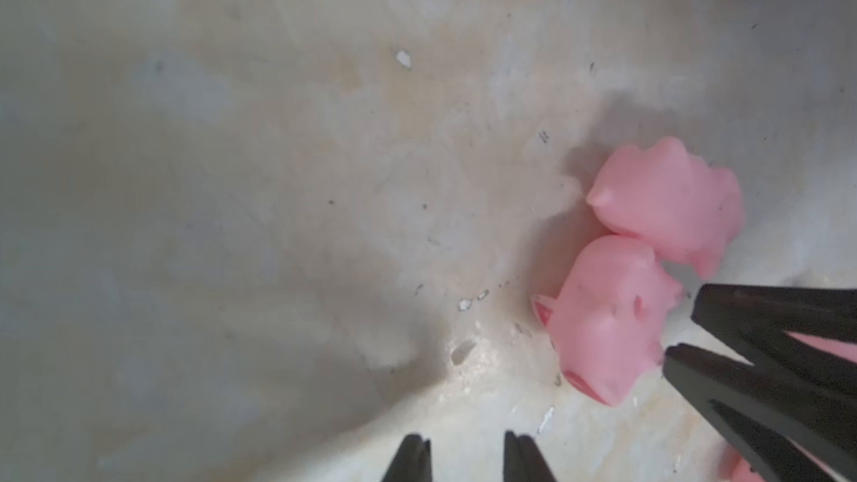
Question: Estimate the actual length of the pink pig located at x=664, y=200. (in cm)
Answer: Approx. 4.1 cm

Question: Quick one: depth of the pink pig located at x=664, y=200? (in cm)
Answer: Approx. 10.1 cm

